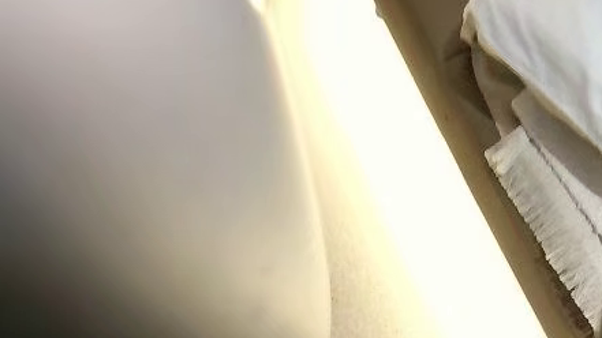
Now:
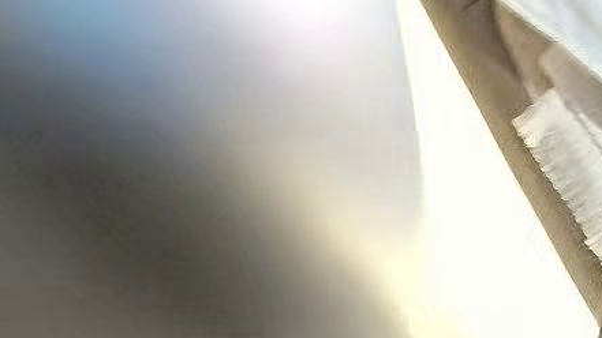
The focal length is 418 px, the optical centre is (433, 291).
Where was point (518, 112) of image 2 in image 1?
[488, 145]
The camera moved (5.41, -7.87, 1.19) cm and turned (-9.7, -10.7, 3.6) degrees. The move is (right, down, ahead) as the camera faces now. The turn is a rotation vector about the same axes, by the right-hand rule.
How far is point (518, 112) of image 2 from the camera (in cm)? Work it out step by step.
Match in image 1: (488, 145)
Lens distortion: small
Corrected for the turn = (488, 145) rotated by (9.7, 10.7, -3.6) degrees = (566, 45)
Shift in y = 45 - 112 = -67 px
Pixels from centre = 45 - 291 = -246 px
Depth = (focal length × move down - pixels from centre × move ahead) / shift = (418 × (-7.87) - (-246) × 1.19) / (-67) = (-3289.66 - (-292.74)) / (-67) = -2996.92 / (-67) = 44.7 cm
